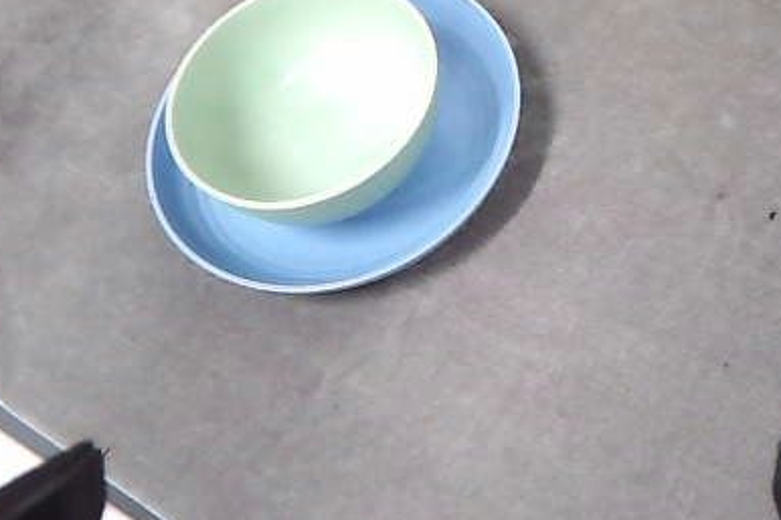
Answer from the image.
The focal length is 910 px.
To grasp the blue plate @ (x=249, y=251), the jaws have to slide left.
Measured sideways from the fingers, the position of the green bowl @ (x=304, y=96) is 7.2 cm left.
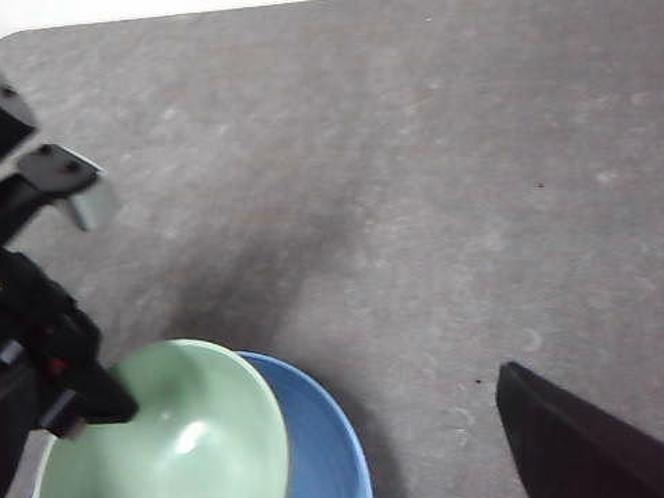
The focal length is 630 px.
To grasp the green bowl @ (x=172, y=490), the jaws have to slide left.
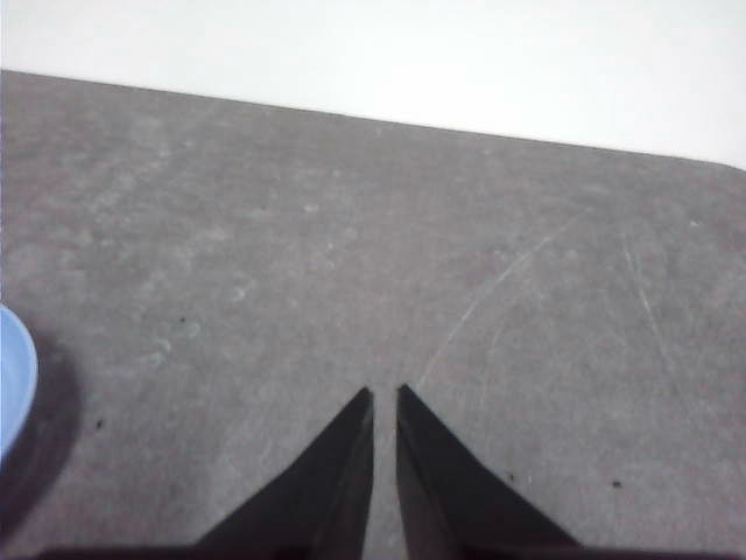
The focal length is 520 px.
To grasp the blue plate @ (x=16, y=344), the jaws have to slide left.
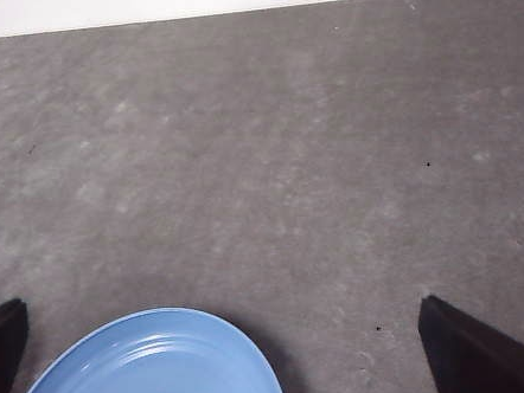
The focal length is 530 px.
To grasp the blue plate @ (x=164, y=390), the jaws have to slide left.
